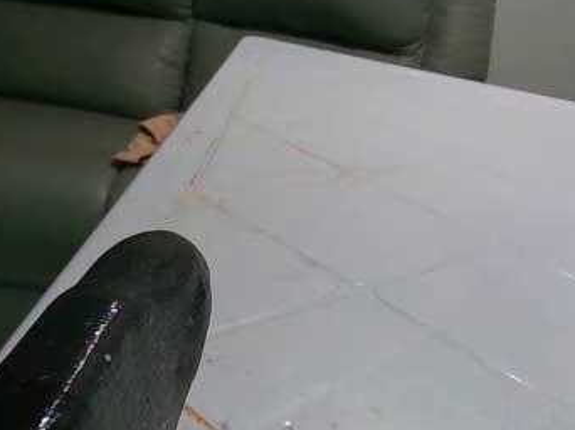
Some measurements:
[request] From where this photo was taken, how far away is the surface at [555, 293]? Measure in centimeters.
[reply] 35.0 cm
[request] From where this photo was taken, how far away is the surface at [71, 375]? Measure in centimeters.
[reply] 6.7 cm
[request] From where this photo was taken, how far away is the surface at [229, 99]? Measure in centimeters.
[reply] 58.1 cm
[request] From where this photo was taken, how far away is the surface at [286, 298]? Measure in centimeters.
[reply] 31.1 cm
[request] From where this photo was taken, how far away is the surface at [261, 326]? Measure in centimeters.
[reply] 28.7 cm
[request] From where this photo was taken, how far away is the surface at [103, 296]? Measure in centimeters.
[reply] 8.0 cm
